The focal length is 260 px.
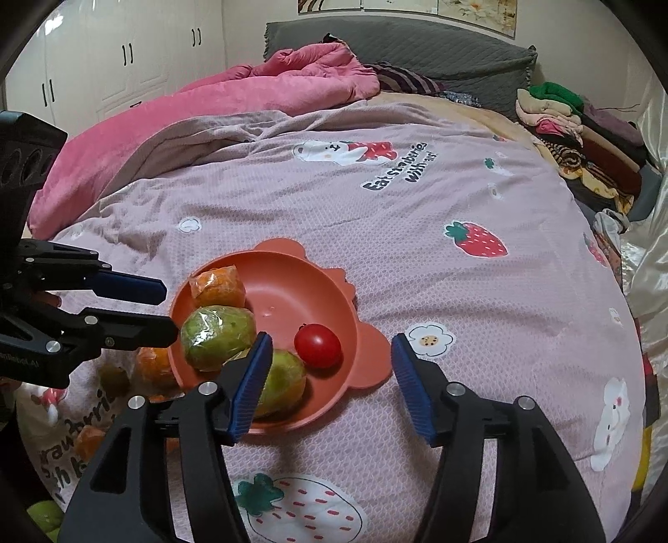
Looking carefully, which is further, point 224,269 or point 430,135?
point 430,135

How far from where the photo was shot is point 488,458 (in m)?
0.11

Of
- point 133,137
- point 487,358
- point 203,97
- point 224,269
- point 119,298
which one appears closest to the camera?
point 119,298

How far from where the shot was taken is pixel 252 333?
16.0cm

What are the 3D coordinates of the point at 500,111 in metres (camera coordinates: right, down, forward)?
(1.140, -1.097, 1.169)

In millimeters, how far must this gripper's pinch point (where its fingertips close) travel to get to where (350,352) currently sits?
32

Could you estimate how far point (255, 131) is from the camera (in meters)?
0.45

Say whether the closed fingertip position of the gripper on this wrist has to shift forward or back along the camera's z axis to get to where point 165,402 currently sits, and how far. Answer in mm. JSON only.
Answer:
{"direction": "back", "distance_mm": 61}

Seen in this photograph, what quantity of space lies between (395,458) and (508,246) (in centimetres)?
24.4

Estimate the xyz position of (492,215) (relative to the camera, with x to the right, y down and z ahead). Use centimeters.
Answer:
(21.0, -7.7, 27.8)

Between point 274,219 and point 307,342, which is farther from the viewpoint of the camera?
point 274,219

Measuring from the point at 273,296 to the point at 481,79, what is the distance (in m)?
1.91

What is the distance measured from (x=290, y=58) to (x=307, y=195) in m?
1.25

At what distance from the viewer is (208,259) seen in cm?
22.9

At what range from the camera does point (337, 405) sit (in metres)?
0.14

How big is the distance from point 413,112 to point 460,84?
1.26 m

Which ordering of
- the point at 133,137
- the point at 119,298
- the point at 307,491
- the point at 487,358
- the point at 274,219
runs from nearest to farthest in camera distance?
the point at 307,491
the point at 119,298
the point at 487,358
the point at 274,219
the point at 133,137

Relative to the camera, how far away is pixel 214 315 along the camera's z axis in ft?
0.49

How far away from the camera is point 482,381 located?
0.14m

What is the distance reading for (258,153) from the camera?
1.255 ft

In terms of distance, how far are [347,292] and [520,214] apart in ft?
0.97

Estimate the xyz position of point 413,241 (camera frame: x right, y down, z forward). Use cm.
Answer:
(8.0, -3.3, 24.0)

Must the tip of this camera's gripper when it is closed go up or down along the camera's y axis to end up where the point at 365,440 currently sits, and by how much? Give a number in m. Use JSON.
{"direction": "down", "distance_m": 0.058}

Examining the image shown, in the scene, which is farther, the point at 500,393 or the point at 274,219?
the point at 274,219

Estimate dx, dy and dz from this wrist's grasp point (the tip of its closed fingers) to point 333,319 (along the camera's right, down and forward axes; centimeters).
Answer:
(0.1, -0.6, 4.9)

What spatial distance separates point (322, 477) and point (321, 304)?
0.394ft

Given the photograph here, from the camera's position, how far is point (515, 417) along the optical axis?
0.05m
